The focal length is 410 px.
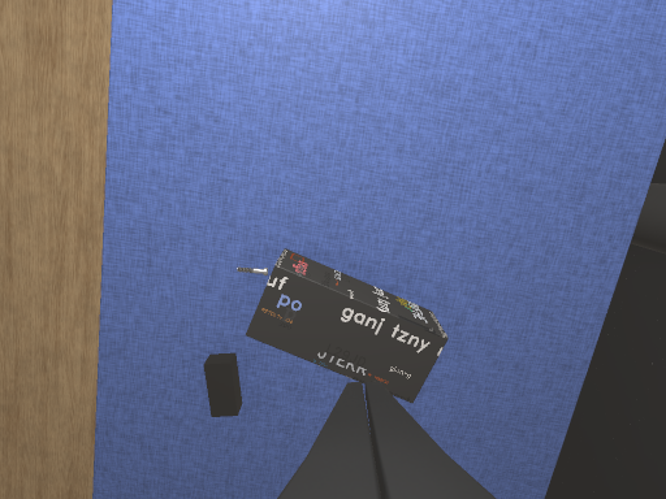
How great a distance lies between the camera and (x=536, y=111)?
380mm

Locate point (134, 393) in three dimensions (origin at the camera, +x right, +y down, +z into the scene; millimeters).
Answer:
(-218, 158, 450)

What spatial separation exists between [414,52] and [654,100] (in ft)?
0.742

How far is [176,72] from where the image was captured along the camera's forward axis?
376mm

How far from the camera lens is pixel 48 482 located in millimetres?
1482

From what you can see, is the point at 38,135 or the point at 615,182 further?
the point at 38,135

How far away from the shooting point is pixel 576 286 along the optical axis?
417 millimetres

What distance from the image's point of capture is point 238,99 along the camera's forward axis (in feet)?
1.248

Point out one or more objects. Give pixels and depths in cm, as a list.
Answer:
- box (347, 326): 35.9 cm
- block (223, 385): 42.2 cm
- bolt (254, 270): 41.1 cm

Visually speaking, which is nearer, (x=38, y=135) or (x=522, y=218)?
(x=522, y=218)

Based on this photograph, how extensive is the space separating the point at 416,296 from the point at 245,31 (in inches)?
11.79

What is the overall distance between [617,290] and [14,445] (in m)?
1.868

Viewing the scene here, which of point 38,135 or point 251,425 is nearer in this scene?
point 251,425

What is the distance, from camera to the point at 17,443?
1.446 m

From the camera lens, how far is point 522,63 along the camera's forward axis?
1.216ft

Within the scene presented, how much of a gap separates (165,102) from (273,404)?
32.9 cm

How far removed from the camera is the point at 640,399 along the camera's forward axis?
0.539 m

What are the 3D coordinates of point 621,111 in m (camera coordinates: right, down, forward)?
(0.266, -0.128, 0.379)
